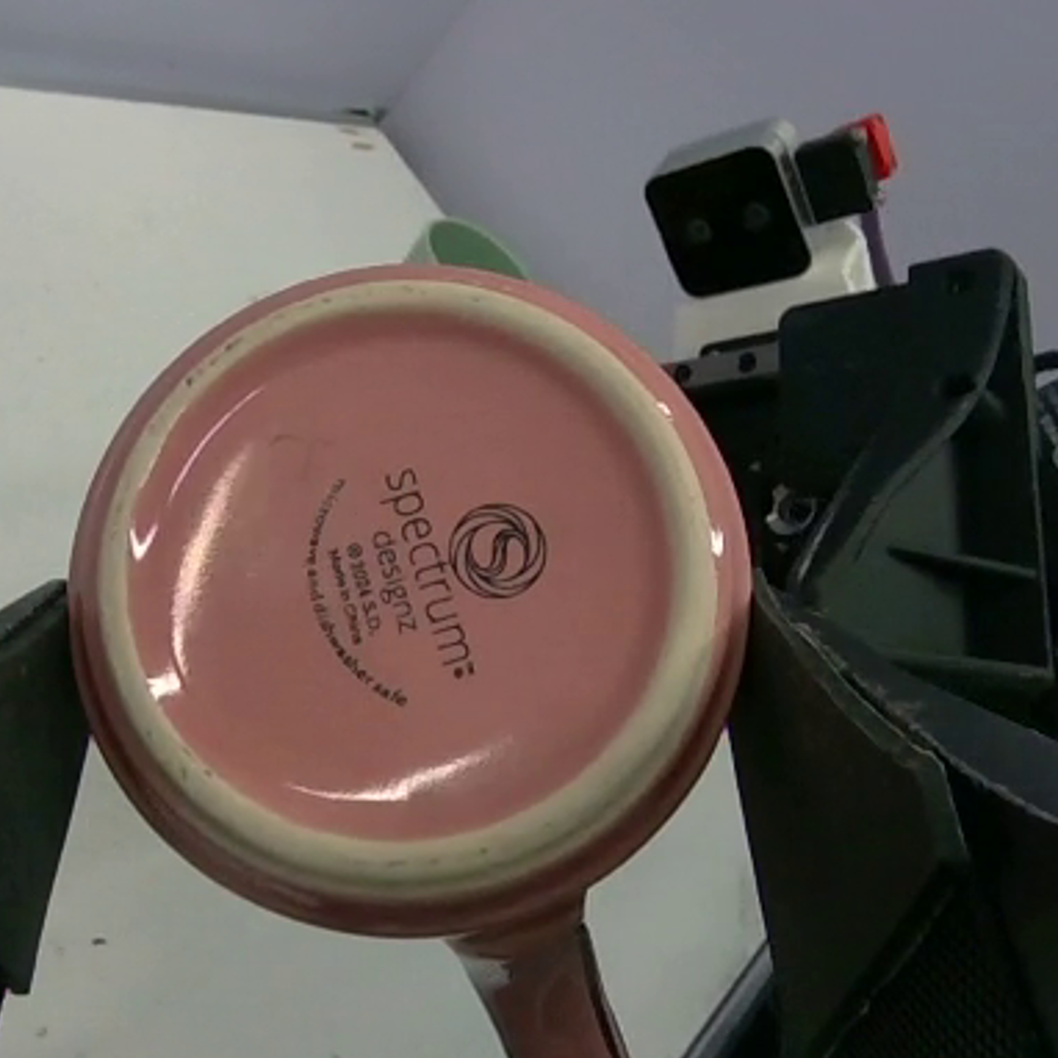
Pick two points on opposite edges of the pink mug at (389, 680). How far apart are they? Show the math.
Real span ≈ 8.0 cm
Edge pixels: (336, 929), (478, 274)
Span in pixels = √((478 − 336)² + (929 − 274)²) = 670 px
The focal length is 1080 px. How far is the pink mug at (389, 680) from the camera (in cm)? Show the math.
Distance from the camera = focal length × real span / span in pixels = 1080 × 8.0 / 670 = 12.9 cm
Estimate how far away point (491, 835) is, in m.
0.120
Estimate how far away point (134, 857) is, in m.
0.444
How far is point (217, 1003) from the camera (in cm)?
43.0
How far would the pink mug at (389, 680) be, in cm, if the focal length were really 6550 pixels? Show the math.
Distance from the camera = focal length × real span / span in pixels = 6550 × 8.0 / 670 = 78.2 cm
